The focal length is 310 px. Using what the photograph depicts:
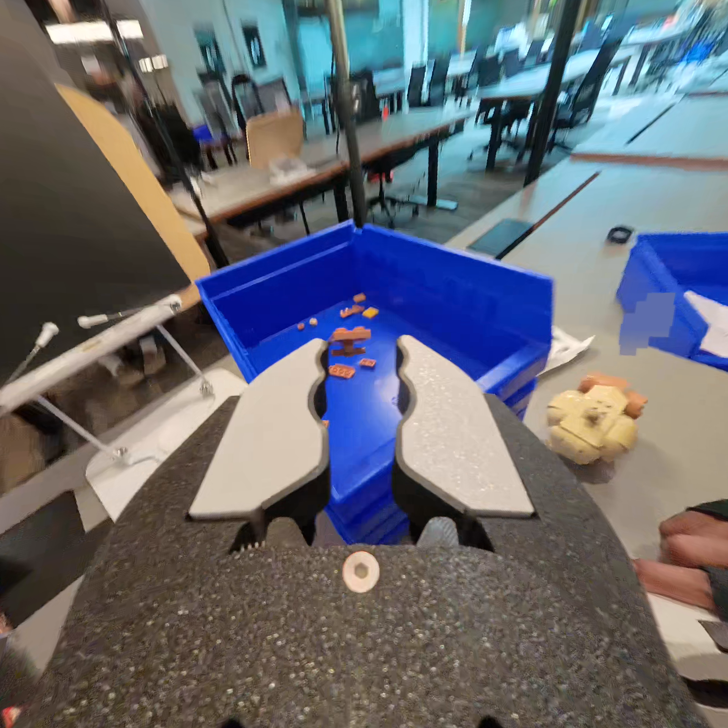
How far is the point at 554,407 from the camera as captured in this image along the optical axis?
33.2 centimetres

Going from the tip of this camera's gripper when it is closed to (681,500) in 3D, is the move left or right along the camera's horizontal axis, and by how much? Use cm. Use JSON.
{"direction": "right", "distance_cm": 32.5}

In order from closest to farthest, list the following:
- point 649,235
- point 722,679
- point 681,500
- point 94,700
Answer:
point 94,700
point 722,679
point 681,500
point 649,235

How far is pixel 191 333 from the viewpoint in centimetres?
204.7

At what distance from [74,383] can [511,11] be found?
7.658 meters

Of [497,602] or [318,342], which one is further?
[318,342]

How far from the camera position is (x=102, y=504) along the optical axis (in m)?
0.382

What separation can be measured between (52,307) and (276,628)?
42.5 centimetres

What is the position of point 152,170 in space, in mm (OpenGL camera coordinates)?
(-1215, 1113, -1752)

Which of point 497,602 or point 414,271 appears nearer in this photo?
point 497,602

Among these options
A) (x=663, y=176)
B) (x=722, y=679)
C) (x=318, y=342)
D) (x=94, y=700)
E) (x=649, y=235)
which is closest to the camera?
(x=94, y=700)

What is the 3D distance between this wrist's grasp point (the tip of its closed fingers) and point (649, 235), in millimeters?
728

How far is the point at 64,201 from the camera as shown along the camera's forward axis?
311mm

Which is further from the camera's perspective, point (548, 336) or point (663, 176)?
point (663, 176)

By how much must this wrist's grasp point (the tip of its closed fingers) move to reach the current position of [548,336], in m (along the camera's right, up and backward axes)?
(0.144, 0.011, -0.092)

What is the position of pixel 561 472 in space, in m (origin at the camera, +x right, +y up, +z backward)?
(0.045, -0.025, -0.070)

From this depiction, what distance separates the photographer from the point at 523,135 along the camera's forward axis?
413.8 centimetres

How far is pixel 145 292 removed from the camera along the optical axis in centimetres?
37.2

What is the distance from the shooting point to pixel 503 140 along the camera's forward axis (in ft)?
12.476

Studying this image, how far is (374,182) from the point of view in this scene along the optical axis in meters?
3.829

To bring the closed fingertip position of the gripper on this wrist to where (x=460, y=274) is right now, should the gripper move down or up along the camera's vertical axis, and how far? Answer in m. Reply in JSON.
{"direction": "up", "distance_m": 0.073}

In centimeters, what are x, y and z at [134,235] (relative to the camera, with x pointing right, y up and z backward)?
(-26.7, 15.0, -35.5)

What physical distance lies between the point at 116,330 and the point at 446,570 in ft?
1.428

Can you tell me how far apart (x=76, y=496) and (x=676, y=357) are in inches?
32.95

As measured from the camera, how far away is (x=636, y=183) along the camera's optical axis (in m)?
1.050

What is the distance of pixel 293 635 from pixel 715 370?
61.0cm

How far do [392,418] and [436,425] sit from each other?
20.4 cm
